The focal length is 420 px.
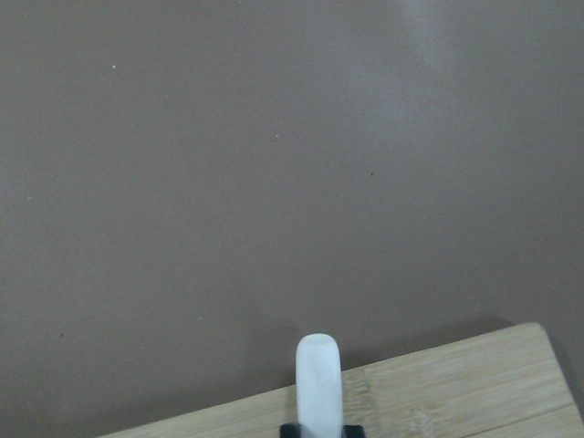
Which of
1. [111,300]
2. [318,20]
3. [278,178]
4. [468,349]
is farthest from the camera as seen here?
[318,20]

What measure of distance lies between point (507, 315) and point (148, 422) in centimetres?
16.9

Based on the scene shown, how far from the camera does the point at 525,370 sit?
0.17m

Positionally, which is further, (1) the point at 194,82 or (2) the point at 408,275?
(1) the point at 194,82

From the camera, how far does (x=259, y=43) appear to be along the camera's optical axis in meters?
0.25

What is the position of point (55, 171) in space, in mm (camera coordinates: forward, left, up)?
(221, 124, 26)

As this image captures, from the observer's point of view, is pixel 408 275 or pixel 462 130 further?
pixel 462 130

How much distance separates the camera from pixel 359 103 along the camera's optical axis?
0.23m

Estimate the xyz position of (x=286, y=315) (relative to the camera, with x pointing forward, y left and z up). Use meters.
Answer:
(0.197, 0.003, -0.044)

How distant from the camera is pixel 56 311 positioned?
0.649ft

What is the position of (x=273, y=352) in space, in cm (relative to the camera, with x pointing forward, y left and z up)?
(19.2, 0.9, -5.9)

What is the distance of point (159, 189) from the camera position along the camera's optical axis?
0.22 m

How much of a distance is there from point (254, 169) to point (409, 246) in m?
0.09

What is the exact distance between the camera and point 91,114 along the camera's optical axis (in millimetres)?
232

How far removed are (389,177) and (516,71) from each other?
10.2 centimetres

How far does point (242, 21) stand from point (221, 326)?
177mm

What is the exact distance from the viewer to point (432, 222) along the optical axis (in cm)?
21.3

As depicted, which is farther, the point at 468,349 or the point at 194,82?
the point at 194,82

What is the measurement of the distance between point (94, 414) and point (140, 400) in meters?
0.02

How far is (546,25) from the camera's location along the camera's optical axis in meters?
0.25

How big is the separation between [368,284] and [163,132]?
0.438ft

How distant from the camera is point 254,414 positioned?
16.8 centimetres

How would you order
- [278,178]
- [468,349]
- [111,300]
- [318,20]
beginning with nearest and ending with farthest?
[468,349] < [111,300] < [278,178] < [318,20]
